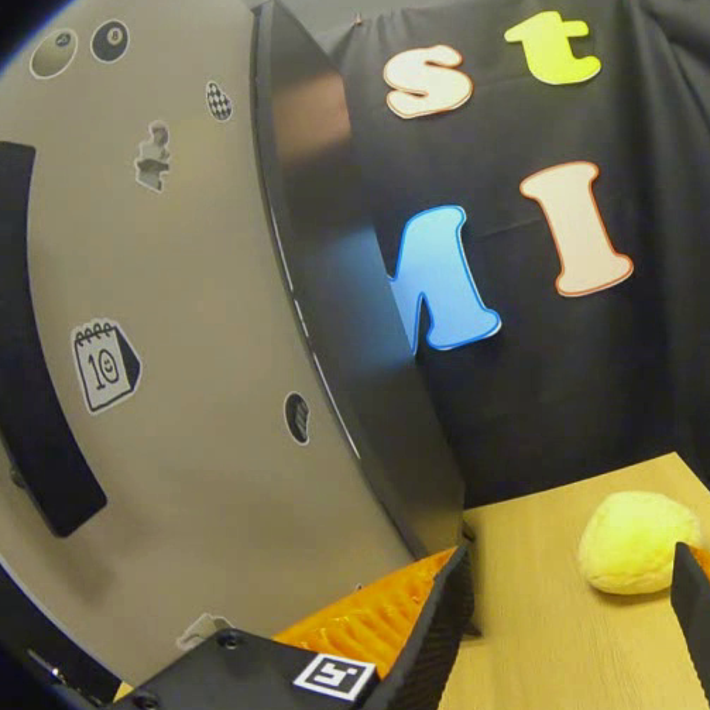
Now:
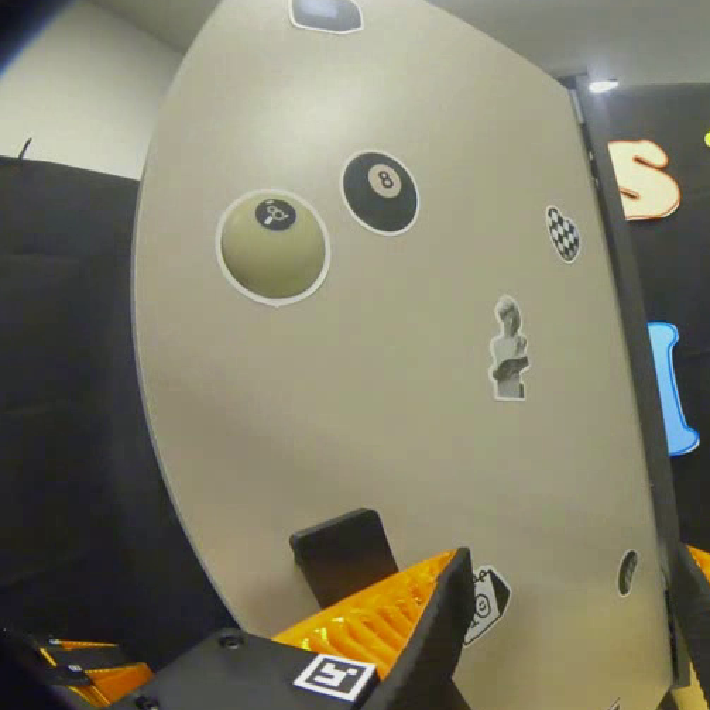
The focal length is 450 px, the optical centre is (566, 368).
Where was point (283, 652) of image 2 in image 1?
on the gripper
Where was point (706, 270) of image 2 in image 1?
[500, 153]
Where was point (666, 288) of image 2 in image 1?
[454, 173]
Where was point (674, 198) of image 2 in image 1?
[465, 91]
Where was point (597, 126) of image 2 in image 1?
[272, 33]
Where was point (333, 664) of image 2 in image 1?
on the gripper
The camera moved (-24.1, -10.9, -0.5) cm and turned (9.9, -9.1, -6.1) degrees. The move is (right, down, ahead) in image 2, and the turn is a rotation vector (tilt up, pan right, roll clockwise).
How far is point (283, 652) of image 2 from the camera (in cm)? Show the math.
Match in image 1: it moves with the camera, so can't triangulate
Depth by eye ~ 6.0 cm
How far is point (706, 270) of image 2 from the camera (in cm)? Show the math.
Match in image 1: (500, 153)
Lens distortion: too large to triangulate
Depth by eye ~ 86.7 cm
